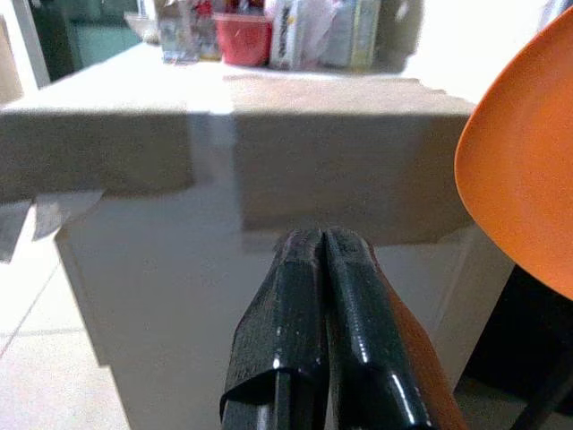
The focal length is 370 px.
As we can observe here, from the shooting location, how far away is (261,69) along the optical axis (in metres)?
0.65

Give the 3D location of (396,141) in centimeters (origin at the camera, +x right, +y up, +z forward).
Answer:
(12.2, 8.2, 41.7)

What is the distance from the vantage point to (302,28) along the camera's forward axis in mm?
630

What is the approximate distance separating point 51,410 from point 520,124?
3.479ft

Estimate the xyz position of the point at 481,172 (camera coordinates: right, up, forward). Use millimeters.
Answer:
(163, 36, 310)

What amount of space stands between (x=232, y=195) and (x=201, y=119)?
95 mm

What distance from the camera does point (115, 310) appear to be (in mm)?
499

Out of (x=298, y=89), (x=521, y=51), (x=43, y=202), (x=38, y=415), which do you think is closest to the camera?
(x=521, y=51)

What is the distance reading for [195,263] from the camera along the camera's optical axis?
0.47m

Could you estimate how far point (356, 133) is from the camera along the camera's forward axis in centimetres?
40.4

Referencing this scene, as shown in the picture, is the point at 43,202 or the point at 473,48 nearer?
the point at 43,202

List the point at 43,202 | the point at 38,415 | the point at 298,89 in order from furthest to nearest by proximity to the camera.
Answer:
1. the point at 38,415
2. the point at 298,89
3. the point at 43,202

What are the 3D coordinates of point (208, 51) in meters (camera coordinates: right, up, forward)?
(-0.158, 0.317, 0.710)

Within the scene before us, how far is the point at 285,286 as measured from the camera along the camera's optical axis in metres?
0.07

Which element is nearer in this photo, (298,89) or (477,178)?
(477,178)

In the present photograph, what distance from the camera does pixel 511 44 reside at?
0.44 metres

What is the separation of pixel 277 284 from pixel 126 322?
51.9cm

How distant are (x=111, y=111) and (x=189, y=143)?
0.254ft

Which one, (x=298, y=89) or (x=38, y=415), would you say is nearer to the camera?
(x=298, y=89)

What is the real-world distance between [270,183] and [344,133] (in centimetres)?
9.9

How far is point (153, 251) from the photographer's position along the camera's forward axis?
0.45 meters

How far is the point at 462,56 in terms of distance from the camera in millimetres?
524

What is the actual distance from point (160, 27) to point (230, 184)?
47.1cm
